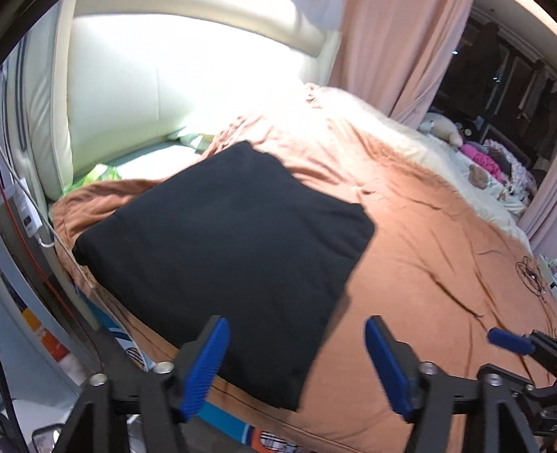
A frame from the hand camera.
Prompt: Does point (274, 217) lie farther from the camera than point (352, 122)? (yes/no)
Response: no

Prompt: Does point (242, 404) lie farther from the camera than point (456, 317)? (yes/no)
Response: no

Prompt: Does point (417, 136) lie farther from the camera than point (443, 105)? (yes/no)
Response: no

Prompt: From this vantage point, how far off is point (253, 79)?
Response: approximately 82.1 centimetres

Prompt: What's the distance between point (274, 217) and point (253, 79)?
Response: approximately 76.3 centimetres

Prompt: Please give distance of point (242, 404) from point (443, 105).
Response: approximately 235.2 centimetres

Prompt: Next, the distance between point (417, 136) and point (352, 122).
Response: approximately 48.3 centimetres

